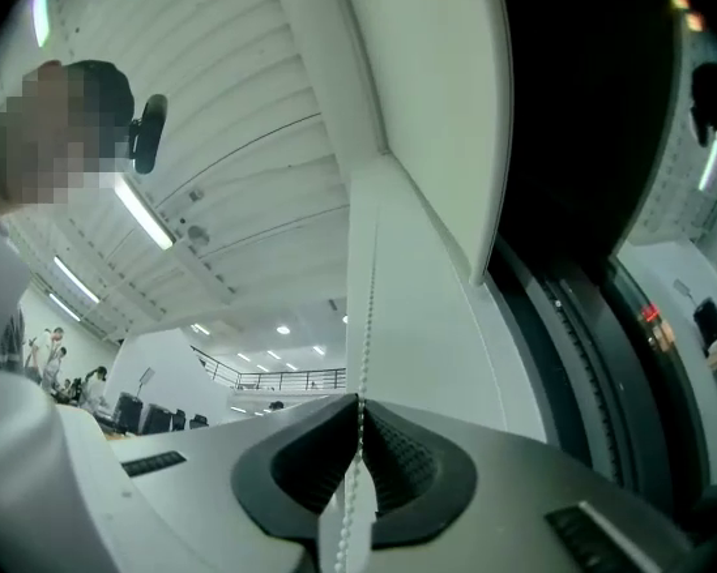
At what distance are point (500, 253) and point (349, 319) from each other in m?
0.27

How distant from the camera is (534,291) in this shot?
20.2 centimetres

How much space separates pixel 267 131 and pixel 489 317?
152.3 cm

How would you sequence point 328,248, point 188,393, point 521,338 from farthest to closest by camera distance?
point 188,393
point 328,248
point 521,338

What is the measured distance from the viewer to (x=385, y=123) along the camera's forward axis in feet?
2.51

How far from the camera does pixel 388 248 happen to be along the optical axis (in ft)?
1.38

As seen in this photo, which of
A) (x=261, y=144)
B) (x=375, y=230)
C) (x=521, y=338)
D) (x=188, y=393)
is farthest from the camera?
(x=188, y=393)

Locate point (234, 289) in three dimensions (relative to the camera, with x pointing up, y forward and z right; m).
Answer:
(-0.015, 2.155, -1.494)

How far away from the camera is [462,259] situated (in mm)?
343

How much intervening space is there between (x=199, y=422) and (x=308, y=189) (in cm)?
468.0

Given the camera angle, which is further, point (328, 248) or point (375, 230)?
point (328, 248)

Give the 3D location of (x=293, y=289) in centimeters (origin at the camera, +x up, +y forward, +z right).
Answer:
(-2.3, 201.5, -68.6)

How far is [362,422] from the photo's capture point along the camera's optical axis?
0.297 ft

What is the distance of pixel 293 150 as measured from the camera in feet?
3.77

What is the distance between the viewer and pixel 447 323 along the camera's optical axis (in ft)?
0.90

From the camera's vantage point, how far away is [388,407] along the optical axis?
8.6 cm

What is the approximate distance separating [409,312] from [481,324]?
0.361ft

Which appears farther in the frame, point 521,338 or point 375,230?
point 375,230

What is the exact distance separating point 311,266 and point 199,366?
173.50 inches

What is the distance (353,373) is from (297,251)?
169.1cm

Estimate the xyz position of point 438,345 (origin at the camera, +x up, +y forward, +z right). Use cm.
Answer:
(-8.2, 25.8, 11.2)

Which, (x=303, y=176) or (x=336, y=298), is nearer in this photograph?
(x=303, y=176)

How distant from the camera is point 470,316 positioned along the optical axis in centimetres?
26.9
